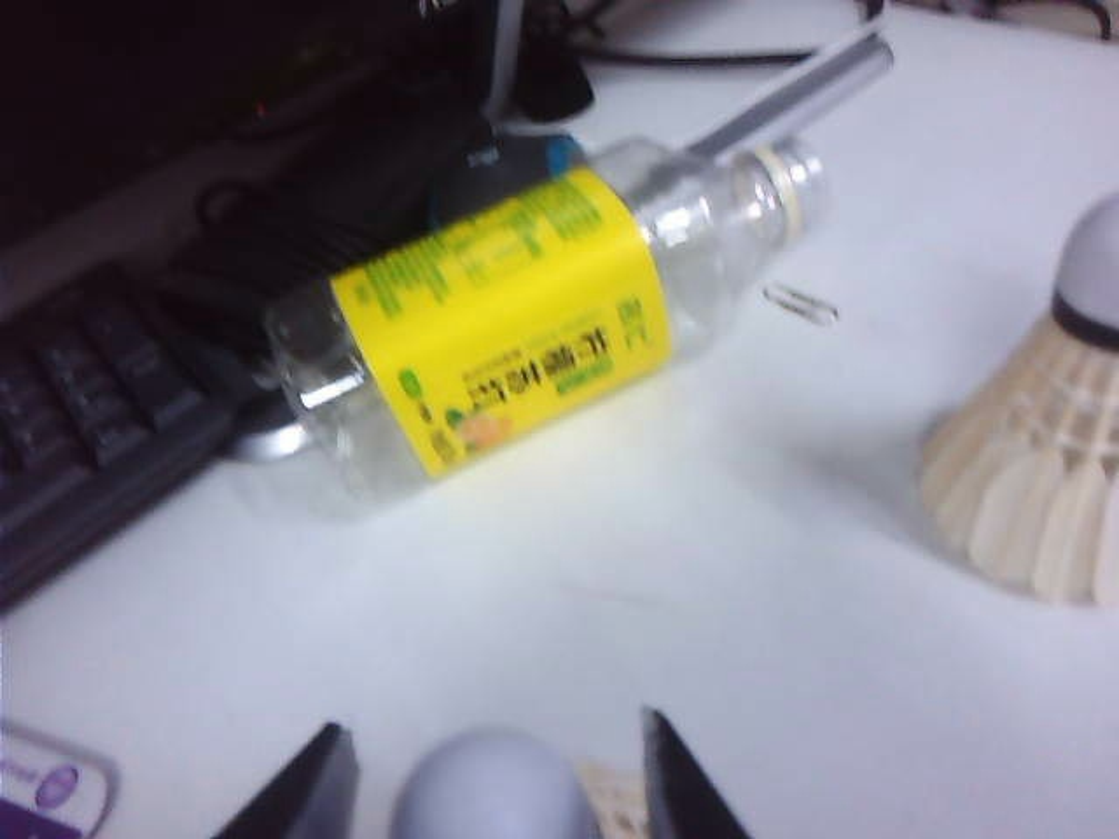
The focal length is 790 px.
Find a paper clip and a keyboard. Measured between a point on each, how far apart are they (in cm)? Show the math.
Paper clip: pixel (803, 306), depth ≈ 26.3 cm
Keyboard: pixel (88, 439), depth ≈ 25.0 cm
Gap in the image plane ≈ 23.2 cm
Depth gap = 26.3 − 25.0 = 1.3 cm
Distance = √(gap in the image plane² + depth gap²) = √(23.2² + 1.3²) = 23.2 cm
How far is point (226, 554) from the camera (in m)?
0.244
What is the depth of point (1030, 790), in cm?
15.8
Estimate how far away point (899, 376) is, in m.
0.235
